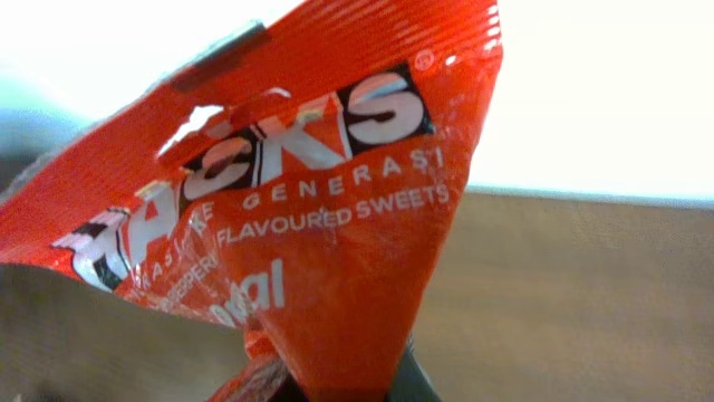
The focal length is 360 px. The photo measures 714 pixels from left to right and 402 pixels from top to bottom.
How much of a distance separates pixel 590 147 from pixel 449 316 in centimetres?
17.9

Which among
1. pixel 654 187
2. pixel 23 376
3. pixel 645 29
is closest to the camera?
pixel 645 29

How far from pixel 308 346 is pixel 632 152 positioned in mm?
326

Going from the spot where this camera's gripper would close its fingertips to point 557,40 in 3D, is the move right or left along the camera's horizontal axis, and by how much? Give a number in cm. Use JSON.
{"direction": "right", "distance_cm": 12.4}

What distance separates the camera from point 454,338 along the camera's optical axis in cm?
27.8

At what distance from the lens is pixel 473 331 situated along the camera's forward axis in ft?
0.911

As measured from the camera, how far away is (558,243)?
292 mm

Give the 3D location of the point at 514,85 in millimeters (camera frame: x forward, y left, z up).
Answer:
(254, -114, 81)

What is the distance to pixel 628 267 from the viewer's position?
27.2 cm

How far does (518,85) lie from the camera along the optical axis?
10.00 inches

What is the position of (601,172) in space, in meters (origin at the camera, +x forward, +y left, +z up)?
(0.310, -0.215, 0.023)

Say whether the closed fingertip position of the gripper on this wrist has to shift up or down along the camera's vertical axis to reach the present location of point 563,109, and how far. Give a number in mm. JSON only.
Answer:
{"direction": "up", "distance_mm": 101}

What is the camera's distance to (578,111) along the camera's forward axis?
0.263 meters

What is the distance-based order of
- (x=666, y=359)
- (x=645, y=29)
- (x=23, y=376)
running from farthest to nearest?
(x=23, y=376) > (x=666, y=359) > (x=645, y=29)

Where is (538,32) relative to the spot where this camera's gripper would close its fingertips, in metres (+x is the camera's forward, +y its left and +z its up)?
(0.121, -0.111, 0.135)

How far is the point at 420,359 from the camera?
27.8 centimetres

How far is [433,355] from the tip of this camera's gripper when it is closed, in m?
0.210

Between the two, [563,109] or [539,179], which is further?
[539,179]

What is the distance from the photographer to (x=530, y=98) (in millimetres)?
262

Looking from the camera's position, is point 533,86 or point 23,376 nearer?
point 533,86

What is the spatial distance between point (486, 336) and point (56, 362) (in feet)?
1.334

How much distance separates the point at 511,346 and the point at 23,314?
19.39 inches

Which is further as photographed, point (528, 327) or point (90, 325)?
point (90, 325)

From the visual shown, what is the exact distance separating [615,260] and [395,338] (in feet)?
0.934

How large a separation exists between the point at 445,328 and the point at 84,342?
13.80 inches

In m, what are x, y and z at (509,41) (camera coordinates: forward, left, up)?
(0.226, -0.098, 0.099)

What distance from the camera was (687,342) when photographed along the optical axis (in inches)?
9.55
